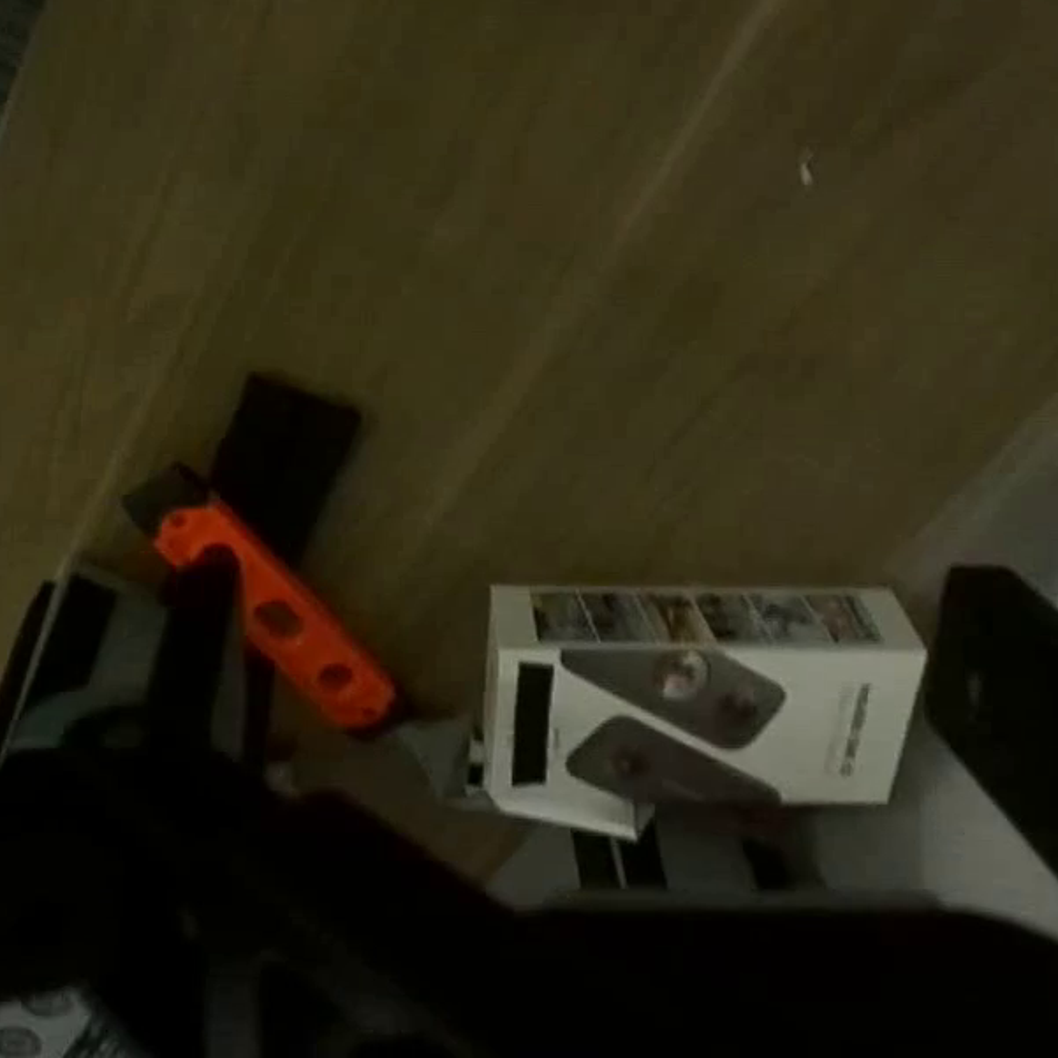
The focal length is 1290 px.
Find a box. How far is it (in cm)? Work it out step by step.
Location: (676, 694)
Opposite edges: (704, 800), (705, 589)
Size in pixels = sqrt((705 - 704)**2 + (800 - 589)**2) = 211 px
Real size ~ 12.6 cm
Distance from the camera = focal length * real size / size in pixels = 1290 * 12.6 / 211 = 77.0 cm
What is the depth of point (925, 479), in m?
0.723
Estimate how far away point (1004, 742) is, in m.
0.143
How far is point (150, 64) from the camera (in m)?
0.612
